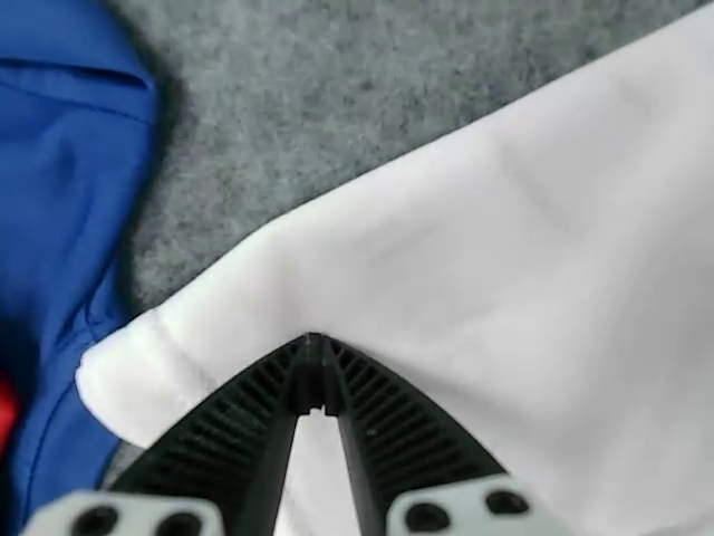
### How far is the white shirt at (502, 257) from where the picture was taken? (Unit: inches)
Estimated at 4.3 inches.

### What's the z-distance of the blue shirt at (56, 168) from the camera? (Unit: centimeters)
11.2 centimeters.

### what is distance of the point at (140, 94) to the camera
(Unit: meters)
0.104 meters.

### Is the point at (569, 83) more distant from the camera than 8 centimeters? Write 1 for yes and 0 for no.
1

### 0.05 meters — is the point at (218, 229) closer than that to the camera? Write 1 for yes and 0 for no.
0

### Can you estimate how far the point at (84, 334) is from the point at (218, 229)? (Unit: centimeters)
Estimated: 4.0 centimeters.

